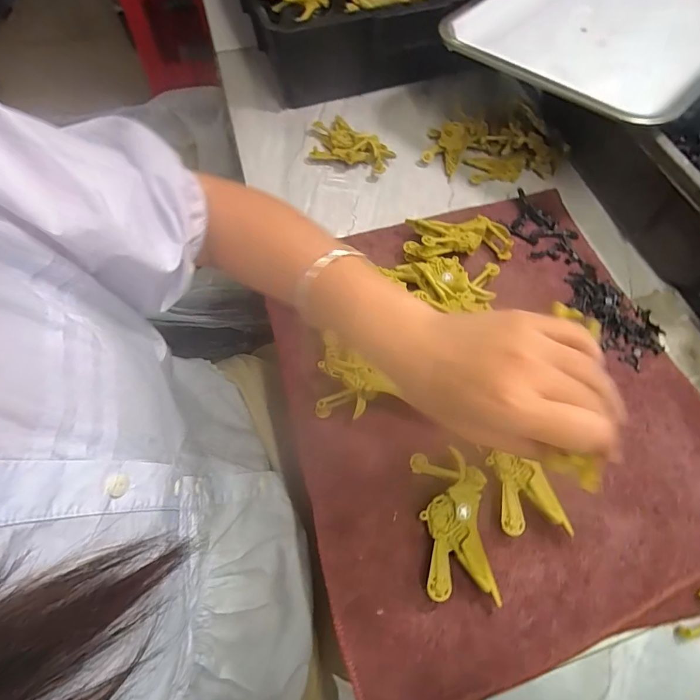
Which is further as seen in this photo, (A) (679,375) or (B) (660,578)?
(A) (679,375)

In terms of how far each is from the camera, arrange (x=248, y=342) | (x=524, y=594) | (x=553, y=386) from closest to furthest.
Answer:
(x=553, y=386) < (x=524, y=594) < (x=248, y=342)

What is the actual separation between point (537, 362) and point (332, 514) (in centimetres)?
20.4

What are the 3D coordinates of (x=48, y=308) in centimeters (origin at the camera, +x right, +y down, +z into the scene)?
(-14.9, -2.1, 21.6)

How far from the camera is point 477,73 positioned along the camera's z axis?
52.2cm

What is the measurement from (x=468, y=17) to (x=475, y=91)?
0.097 meters

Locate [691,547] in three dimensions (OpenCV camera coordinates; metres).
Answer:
(0.252, 0.145, 0.294)

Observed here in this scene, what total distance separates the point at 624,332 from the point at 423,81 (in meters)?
0.421

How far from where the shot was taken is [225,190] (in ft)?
1.021

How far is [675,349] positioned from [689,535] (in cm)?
16.3

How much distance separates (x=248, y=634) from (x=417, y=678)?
0.178 meters

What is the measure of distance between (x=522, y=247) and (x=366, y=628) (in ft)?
1.208

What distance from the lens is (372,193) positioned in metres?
0.482

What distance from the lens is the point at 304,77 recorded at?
50.6 cm

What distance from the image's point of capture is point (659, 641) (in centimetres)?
28.1

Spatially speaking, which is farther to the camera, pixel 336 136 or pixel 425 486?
pixel 336 136

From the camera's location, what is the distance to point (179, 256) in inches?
10.83

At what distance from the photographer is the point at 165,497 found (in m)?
0.258

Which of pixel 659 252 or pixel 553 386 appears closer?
pixel 553 386

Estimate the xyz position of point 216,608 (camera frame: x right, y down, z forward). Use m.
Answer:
(-0.111, 0.218, 0.364)

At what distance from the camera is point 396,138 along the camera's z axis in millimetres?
522

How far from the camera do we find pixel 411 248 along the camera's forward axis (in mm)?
413

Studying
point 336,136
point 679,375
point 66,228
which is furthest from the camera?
point 336,136
